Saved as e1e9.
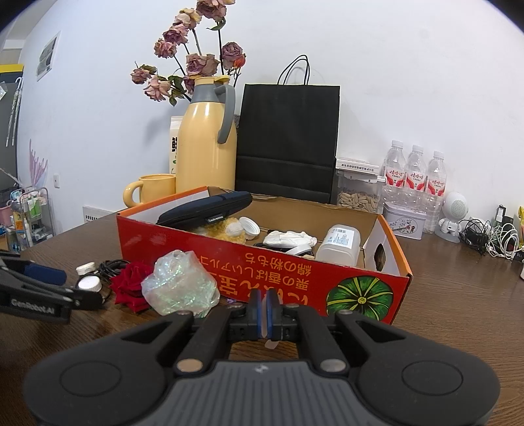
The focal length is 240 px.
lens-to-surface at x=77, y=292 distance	17.2 cm
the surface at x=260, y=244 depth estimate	35.4 cm
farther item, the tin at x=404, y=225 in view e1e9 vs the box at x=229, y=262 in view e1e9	The tin
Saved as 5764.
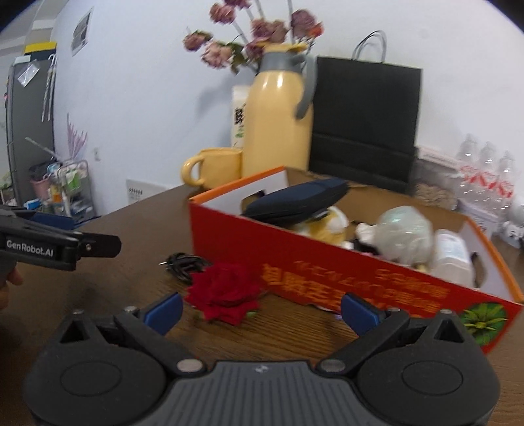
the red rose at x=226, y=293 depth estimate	18.4 cm
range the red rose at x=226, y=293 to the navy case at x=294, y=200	9.9 cm
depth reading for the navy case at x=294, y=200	21.3 cm
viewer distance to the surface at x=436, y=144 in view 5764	47.9 cm
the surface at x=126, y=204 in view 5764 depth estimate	122.6 cm
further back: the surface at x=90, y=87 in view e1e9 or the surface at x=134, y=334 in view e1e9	The surface at x=90, y=87 in view e1e9
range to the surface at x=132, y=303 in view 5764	19.8 cm
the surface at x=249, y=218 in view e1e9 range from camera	45.7 cm
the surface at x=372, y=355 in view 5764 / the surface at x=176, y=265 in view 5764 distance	20.1 cm
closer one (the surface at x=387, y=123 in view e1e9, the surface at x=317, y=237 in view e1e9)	The surface at x=317, y=237 in view e1e9
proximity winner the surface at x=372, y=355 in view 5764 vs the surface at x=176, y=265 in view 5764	The surface at x=372, y=355 in view 5764
